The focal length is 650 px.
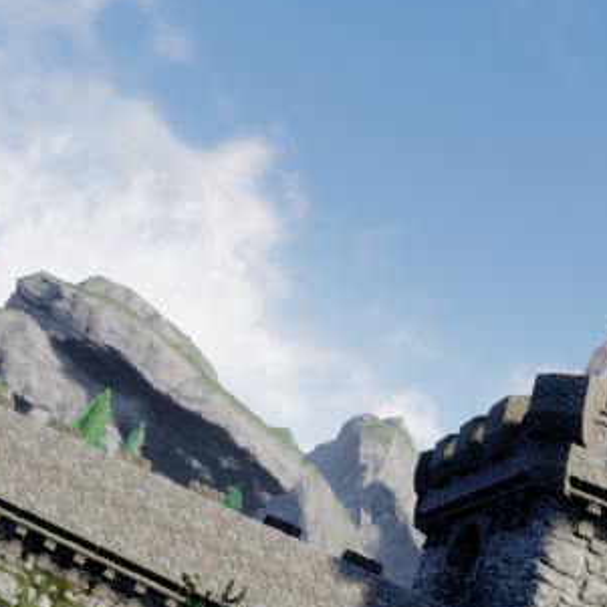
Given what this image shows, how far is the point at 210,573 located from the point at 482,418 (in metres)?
10.8

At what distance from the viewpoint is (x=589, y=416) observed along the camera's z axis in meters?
18.6

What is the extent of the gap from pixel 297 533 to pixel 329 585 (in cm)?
466

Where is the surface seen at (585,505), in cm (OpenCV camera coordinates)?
(688, 522, 1813)

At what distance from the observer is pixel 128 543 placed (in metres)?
18.1

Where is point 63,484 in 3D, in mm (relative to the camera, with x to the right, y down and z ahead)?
(-7408, 5603, 18492)

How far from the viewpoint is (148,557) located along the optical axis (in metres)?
18.1

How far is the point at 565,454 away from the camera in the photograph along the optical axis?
60.0 feet

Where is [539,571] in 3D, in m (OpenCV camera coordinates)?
(5.64, 6.79, 17.52)

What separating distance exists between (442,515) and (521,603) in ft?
23.9

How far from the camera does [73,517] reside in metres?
18.2

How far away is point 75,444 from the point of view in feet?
62.5

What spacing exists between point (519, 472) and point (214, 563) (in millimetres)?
8876

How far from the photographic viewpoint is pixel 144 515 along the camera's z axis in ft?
60.9

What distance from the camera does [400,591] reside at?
62.2 feet

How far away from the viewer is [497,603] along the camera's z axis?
726 inches
